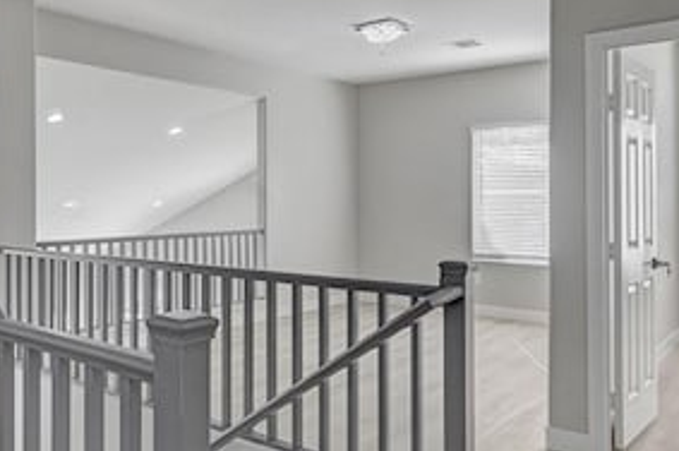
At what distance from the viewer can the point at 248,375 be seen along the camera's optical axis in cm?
333

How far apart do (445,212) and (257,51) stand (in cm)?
282

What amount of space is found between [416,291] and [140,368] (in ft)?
4.78

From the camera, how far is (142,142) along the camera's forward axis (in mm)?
7984

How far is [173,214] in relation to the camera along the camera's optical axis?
1113cm

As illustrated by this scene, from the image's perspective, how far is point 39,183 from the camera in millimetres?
7721

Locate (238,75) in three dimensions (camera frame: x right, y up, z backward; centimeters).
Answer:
(-104, 151, -661)

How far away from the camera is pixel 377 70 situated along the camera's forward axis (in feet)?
24.7

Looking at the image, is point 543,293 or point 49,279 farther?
point 543,293

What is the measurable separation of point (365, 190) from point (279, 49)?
8.19ft

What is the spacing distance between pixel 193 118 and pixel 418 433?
229 inches

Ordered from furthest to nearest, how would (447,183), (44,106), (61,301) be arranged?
(447,183) → (44,106) → (61,301)

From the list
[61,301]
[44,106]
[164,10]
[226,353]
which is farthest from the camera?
[44,106]

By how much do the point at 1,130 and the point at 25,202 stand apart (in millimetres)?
533

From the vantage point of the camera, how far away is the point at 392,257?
8.14 m

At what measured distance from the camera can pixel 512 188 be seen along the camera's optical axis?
7559mm

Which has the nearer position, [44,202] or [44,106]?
[44,106]

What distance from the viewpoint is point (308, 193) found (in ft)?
24.7

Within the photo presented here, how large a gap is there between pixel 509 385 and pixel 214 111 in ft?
14.7

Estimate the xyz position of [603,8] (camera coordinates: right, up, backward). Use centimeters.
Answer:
(123, 106, -355)

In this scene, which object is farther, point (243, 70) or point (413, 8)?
point (243, 70)

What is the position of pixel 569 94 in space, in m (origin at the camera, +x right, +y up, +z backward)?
(1.10, 0.66, -3.64)

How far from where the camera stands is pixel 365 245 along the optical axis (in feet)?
27.3
